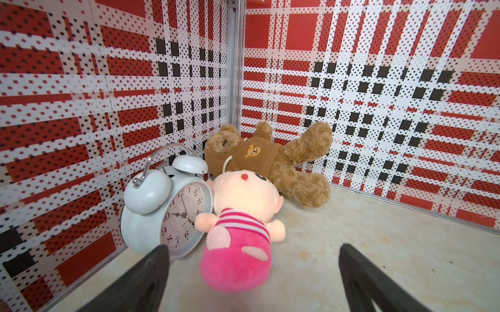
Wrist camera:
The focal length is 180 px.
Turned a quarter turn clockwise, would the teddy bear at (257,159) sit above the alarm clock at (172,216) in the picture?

No.

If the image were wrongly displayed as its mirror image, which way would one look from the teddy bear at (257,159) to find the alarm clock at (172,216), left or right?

Right.

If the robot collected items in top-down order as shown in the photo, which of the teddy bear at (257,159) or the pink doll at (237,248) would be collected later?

The pink doll.

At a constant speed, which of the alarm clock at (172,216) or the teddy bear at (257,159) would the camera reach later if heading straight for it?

The teddy bear.

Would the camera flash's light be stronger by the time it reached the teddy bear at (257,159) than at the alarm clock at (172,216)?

No.

